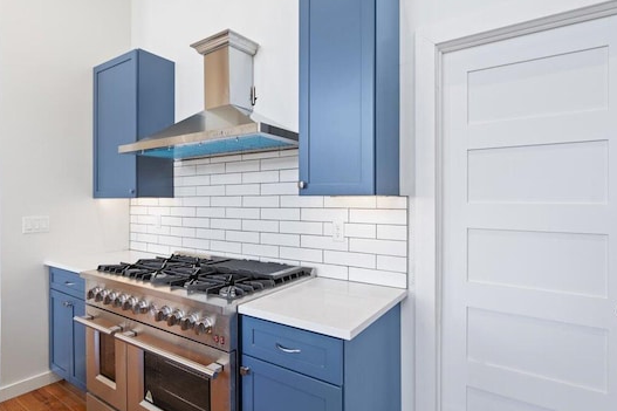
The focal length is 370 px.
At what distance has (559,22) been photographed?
1571 mm

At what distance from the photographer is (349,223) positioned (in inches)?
81.9

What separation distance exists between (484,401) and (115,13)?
3915 millimetres

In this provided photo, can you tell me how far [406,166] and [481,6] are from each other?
0.79 meters

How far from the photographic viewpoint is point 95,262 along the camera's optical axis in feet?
8.81

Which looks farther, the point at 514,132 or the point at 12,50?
the point at 12,50

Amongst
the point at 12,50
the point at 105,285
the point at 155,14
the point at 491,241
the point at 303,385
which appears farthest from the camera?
the point at 155,14

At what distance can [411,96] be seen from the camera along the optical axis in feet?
6.17

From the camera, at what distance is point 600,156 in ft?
4.99

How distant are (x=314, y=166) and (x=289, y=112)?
2.05ft

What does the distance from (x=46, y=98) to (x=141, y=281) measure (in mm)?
1811

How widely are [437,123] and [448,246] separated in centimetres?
61

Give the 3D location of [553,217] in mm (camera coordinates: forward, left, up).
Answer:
(1606, -1032, -49)

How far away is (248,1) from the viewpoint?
8.11 feet

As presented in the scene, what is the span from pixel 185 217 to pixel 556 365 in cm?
245

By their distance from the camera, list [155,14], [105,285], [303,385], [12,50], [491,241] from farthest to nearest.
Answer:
[155,14] → [12,50] → [105,285] → [491,241] → [303,385]

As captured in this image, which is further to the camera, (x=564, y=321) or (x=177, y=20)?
(x=177, y=20)

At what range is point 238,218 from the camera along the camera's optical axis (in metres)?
2.54

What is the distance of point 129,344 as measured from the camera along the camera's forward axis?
78.4 inches

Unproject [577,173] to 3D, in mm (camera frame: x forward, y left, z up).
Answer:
(1559, -1102, 131)

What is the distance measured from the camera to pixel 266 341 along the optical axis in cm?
154

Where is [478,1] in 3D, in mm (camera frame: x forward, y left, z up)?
(1706, -771, 930)

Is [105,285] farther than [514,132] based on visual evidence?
Yes
